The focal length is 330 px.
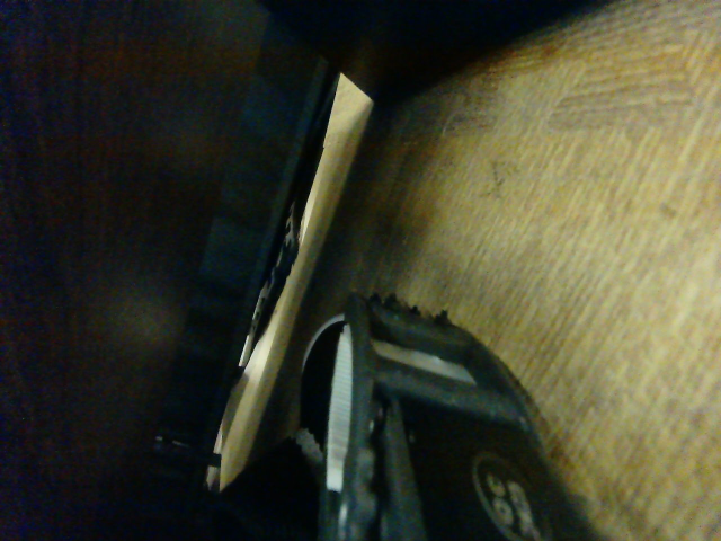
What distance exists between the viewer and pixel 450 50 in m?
0.149

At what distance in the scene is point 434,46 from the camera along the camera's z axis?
154 millimetres

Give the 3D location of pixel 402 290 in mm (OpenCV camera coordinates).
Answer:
(24, 21, 129)

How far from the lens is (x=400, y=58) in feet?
0.591

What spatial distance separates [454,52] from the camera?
0.487 ft

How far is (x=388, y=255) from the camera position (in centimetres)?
15.1

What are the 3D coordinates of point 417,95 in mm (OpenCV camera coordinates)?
(41, -74, 180)

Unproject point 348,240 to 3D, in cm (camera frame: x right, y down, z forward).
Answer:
(0.6, 0.3, 21.5)

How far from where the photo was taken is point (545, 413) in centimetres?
6.4

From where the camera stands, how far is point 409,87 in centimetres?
19.8

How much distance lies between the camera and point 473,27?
128 mm

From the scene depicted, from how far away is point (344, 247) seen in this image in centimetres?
21.9
